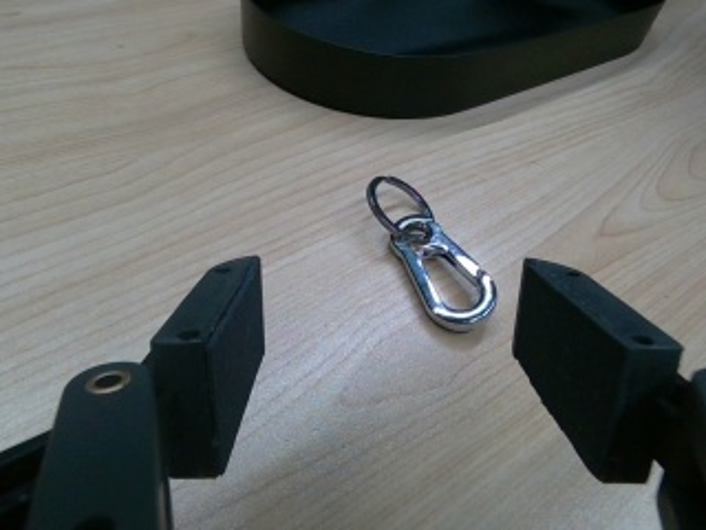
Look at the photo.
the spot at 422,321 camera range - 6.1 in
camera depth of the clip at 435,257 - 6.9 in
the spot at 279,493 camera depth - 4.6 in
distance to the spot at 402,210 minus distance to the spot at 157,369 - 4.8 in
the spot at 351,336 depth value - 5.9 in
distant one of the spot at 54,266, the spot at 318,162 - the spot at 318,162
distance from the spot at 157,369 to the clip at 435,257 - 4.8 in
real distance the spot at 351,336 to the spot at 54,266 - 3.9 in
